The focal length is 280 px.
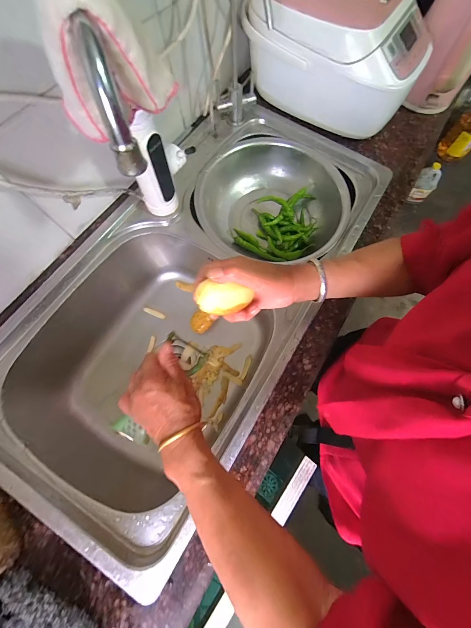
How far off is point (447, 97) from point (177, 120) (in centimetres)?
60.6

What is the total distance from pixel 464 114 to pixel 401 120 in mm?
1154

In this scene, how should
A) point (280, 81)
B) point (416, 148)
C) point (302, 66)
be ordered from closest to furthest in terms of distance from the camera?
point (302, 66)
point (280, 81)
point (416, 148)

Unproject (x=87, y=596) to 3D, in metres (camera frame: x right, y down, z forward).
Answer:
(-0.182, 0.351, 0.411)

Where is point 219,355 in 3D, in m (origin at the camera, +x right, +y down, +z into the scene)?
(-0.032, 0.092, 0.675)

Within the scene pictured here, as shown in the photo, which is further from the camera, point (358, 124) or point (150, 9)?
point (358, 124)

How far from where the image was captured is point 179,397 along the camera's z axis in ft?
1.11

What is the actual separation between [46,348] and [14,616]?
38.0 cm

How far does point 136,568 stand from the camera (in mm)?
407

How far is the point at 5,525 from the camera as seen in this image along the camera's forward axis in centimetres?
41.3

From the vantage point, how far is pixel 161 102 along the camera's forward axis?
9.98 inches

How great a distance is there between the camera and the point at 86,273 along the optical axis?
1.737 ft

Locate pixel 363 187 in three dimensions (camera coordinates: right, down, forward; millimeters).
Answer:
(272, -271, 542)

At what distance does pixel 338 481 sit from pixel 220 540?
0.20m

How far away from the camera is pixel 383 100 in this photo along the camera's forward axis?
18.14 inches

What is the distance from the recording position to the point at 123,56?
0.20 meters

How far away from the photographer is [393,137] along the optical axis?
57.3 centimetres

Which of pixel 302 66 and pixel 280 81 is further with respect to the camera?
pixel 280 81

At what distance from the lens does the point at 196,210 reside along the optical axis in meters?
0.57

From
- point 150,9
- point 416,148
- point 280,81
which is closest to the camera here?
point 150,9

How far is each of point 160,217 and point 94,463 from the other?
0.44 m

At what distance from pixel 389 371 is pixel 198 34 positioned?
604mm

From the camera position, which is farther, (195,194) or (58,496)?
(195,194)
